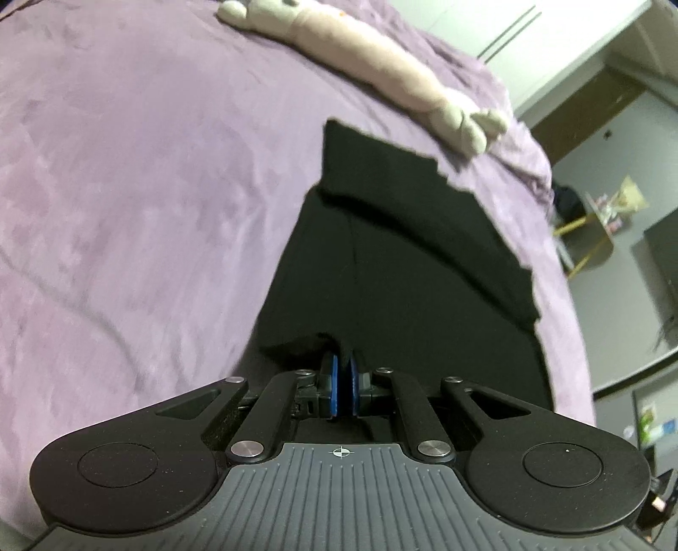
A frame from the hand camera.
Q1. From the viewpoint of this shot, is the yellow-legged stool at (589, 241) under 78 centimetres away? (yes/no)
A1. No

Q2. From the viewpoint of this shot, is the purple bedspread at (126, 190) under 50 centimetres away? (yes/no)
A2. Yes

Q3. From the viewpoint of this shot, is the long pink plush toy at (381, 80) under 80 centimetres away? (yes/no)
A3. Yes

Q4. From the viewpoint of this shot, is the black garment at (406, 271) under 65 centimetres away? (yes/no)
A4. Yes

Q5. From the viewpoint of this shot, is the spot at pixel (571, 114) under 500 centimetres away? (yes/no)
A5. Yes

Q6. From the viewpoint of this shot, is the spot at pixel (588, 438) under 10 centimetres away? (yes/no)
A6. Yes

